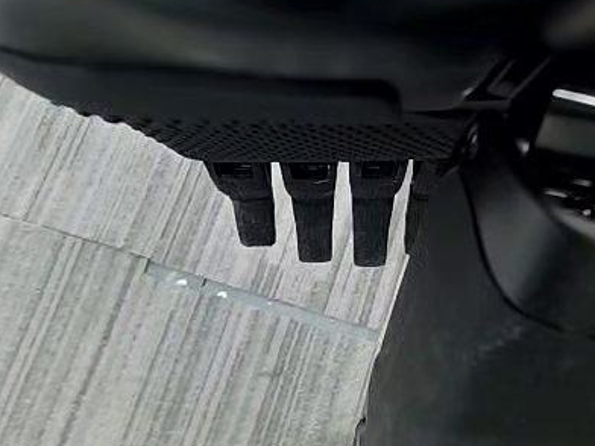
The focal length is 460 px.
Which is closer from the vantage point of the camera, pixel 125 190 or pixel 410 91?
pixel 410 91

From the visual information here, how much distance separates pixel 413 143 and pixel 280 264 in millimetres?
494

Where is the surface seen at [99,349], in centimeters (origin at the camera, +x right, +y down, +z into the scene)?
(-23.0, 15.0, 56.6)

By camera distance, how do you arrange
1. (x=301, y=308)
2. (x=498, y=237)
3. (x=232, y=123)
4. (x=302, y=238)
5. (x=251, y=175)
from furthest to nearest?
1. (x=301, y=308)
2. (x=302, y=238)
3. (x=251, y=175)
4. (x=232, y=123)
5. (x=498, y=237)

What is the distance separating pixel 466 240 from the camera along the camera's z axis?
0.058 meters

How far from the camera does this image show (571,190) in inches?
2.25

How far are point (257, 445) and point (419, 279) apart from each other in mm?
516

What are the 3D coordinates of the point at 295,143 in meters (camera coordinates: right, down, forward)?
(0.000, -0.015, 0.085)

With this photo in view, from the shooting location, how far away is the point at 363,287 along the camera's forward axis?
54.9 centimetres

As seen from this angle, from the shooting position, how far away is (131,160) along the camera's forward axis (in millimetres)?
619

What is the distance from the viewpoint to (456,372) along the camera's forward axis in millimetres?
61

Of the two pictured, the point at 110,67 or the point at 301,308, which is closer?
the point at 110,67

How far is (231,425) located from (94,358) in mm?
179

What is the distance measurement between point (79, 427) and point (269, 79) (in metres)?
0.612

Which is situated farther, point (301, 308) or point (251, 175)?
point (301, 308)

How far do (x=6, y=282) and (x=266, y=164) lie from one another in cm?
58.2

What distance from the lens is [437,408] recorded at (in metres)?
0.065

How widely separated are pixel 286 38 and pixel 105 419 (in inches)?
23.69

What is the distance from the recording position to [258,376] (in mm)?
536

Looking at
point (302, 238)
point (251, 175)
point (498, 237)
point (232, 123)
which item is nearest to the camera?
point (498, 237)

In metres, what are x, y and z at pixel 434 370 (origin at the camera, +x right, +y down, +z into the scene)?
(0.020, 0.022, 0.065)

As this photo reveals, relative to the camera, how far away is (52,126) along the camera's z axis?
2.107 feet

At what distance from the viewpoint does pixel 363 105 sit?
62 millimetres
